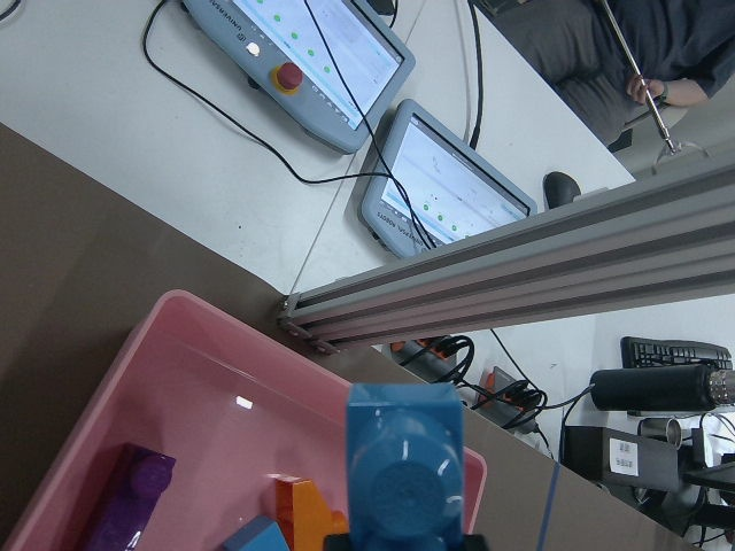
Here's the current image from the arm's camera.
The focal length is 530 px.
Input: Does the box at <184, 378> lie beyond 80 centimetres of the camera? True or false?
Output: false
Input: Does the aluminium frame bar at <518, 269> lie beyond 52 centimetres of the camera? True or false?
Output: false
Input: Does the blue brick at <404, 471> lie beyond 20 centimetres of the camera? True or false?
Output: false
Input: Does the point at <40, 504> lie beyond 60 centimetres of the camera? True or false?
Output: false
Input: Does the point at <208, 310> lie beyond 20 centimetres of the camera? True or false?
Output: true
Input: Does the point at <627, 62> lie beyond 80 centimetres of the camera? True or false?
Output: true
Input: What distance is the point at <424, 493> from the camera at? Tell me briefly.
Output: Depth: 14.3 centimetres.
